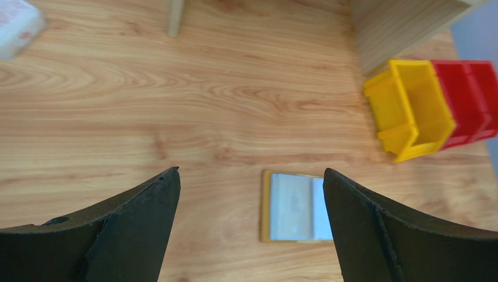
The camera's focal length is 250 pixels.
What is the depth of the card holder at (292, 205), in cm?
35.8
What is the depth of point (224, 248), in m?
0.33
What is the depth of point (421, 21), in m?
0.41
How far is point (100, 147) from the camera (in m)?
0.31
